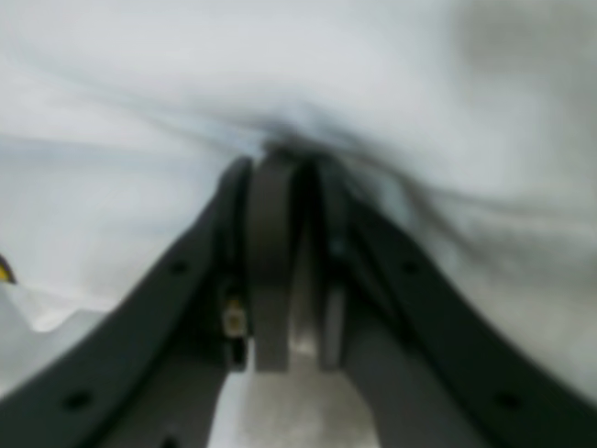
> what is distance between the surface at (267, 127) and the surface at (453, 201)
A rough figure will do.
48 mm
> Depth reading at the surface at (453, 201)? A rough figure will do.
112 mm
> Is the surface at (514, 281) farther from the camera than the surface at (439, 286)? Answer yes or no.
Yes
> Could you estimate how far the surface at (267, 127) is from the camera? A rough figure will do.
124 mm
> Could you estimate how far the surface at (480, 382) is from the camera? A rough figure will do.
60 mm
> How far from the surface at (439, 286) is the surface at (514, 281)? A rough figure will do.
40 mm
